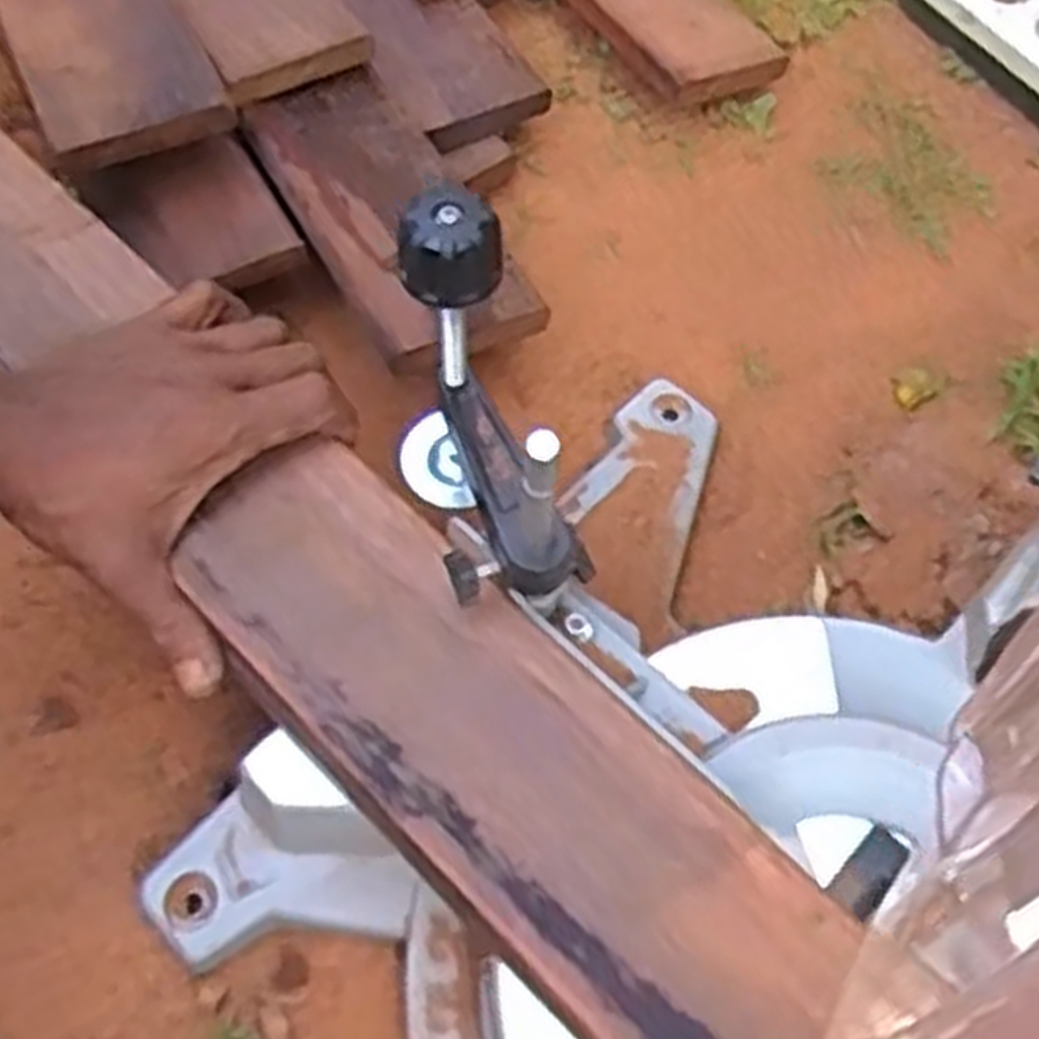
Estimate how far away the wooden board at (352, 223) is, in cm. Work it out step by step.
Endpoints: (312, 86), (483, 348)
Physical size ≈ 16.3 cm
Apparent size = √((483 − 312)² + (348 − 86)²) = 313 px
Focal length ≈ 1260 px
Depth = focal length × physical size / apparent size = 1260 × 16.3 / 313 = 65.6 cm
